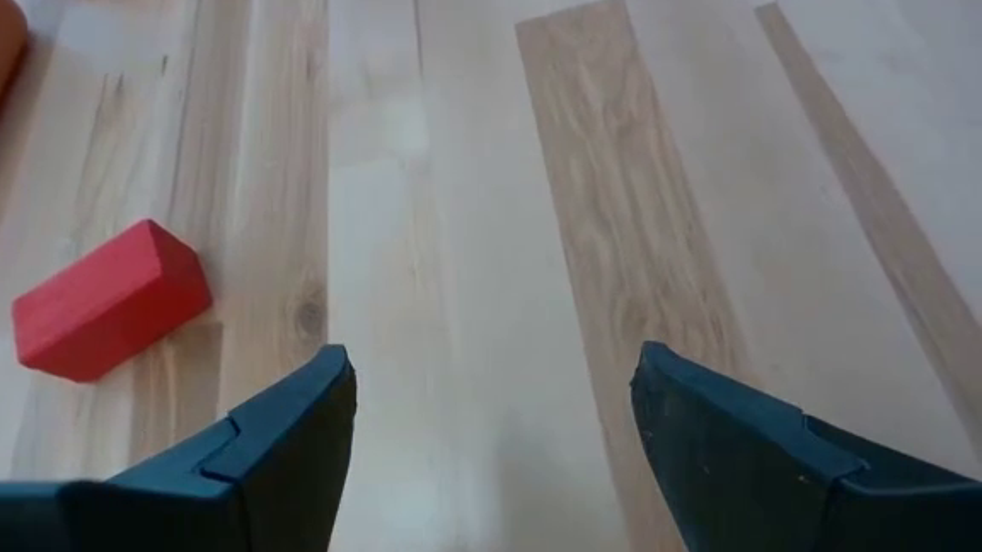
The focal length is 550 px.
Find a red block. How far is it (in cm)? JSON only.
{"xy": [127, 292], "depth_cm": 19.5}
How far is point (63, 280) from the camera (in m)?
0.204
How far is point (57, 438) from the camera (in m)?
0.211
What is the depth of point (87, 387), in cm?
21.8
